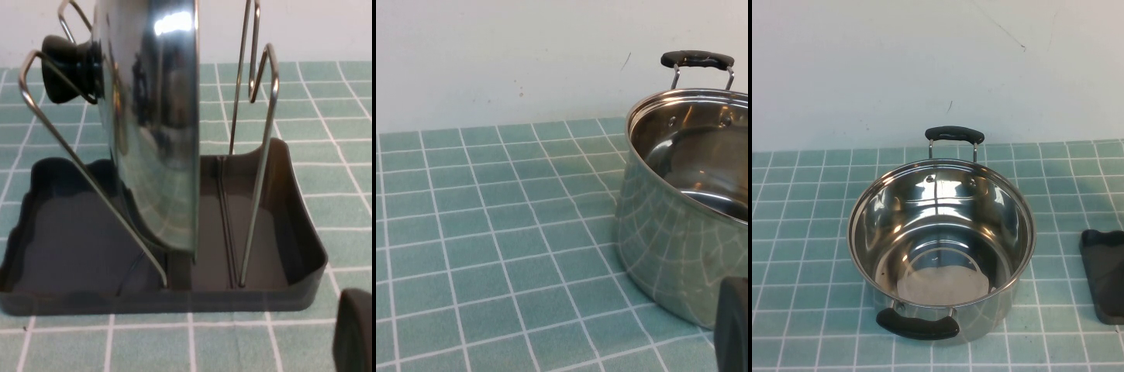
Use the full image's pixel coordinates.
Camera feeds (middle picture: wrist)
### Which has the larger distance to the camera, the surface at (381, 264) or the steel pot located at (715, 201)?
The steel pot located at (715, 201).

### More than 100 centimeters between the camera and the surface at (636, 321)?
Nope.

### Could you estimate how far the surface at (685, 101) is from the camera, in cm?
49.3 centimeters.

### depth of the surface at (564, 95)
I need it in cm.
65.4 centimeters.

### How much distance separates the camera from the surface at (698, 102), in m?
0.497 meters.

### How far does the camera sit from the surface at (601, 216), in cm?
51.9 centimeters.

